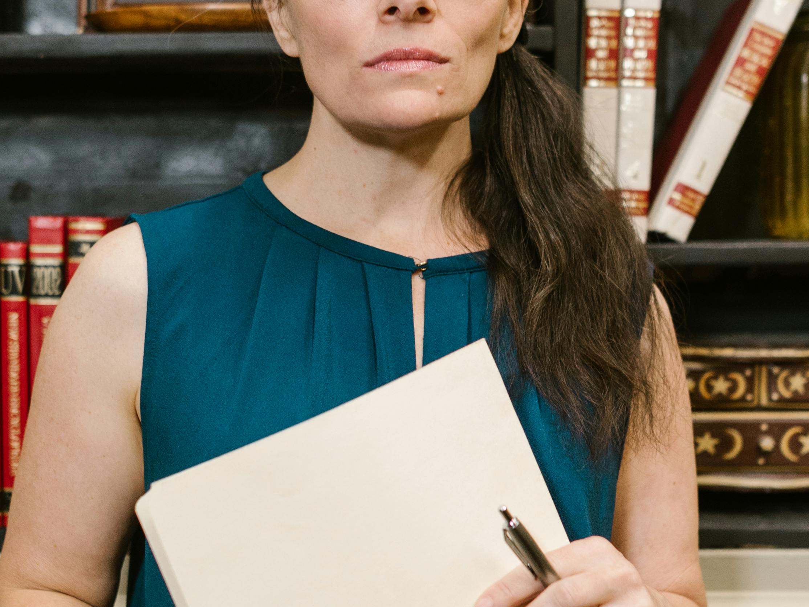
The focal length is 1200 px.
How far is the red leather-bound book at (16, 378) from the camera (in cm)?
128.2
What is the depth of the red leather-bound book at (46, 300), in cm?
128.1
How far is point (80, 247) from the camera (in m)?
1.284
